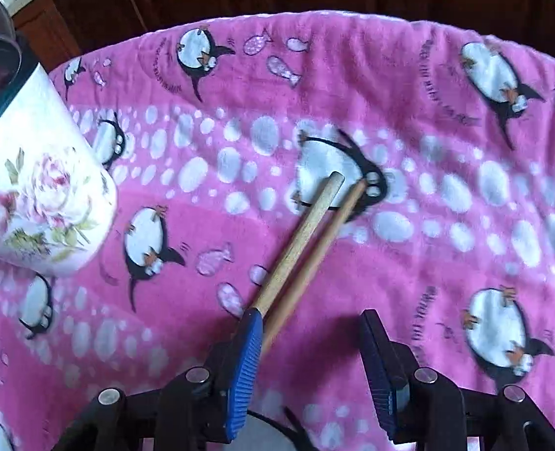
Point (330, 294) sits 13.0 cm from the camera.
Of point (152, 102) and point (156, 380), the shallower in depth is point (156, 380).
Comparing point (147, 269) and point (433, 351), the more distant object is point (147, 269).
